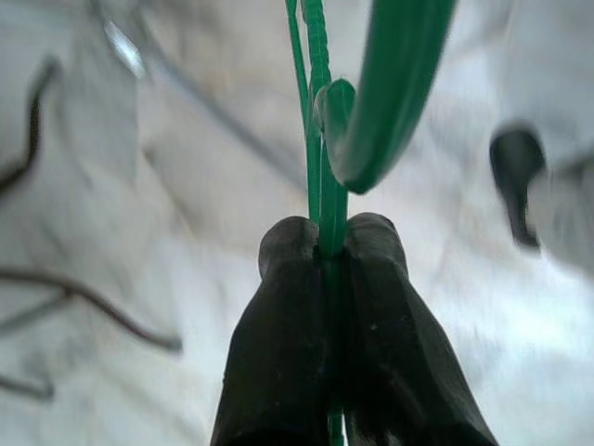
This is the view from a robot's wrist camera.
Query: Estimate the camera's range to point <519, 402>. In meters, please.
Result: Roughly 0.599 m from the viewpoint.
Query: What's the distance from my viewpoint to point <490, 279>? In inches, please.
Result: I'd say 22.7 in.
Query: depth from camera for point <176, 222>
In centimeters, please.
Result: Estimated at 72.0 cm.
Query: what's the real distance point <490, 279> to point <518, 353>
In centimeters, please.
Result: Roughly 13.0 cm in a straight line.
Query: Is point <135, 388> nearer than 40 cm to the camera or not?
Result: no
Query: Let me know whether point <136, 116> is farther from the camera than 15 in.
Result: yes
